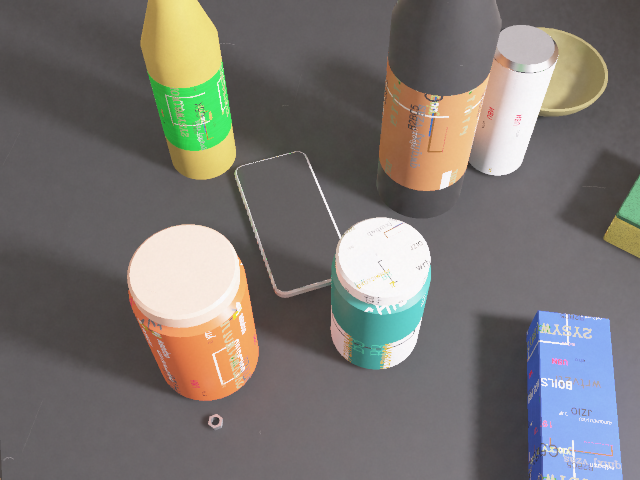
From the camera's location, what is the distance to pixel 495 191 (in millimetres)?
663

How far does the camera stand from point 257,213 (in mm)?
641

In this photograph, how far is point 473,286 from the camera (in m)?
0.609

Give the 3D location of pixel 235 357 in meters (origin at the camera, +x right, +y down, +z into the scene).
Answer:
(-0.059, 0.082, 0.514)

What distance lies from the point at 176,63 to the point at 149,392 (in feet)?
0.817

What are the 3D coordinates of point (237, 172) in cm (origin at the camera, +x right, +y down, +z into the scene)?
(-7.4, -6.1, 66.6)

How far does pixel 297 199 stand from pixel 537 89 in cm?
21.9

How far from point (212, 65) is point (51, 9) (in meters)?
0.329

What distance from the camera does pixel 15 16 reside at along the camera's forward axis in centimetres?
79.8

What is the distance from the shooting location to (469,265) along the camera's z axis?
620 millimetres

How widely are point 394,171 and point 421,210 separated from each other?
0.048 m

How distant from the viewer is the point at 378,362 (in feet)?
1.811

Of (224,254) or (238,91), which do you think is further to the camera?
(238,91)

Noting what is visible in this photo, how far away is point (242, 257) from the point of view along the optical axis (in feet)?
2.054

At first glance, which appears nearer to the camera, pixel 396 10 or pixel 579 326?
pixel 396 10

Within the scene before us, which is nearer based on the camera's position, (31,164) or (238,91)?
(31,164)

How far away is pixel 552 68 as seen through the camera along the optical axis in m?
0.572
